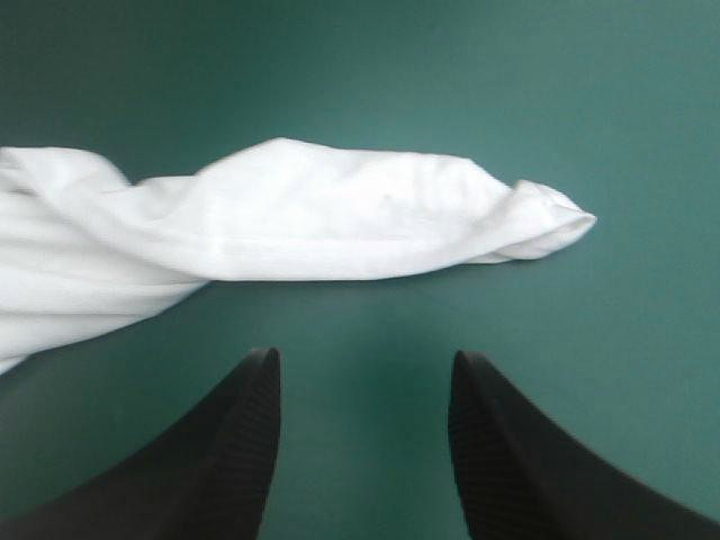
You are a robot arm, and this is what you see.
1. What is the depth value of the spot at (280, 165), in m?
0.274 meters
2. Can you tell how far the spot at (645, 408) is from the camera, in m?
0.251 meters
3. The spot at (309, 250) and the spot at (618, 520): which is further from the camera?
the spot at (309, 250)
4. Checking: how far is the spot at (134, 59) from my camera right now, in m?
0.316 meters
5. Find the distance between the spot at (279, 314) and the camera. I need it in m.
0.274 meters
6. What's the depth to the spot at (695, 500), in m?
0.241 meters
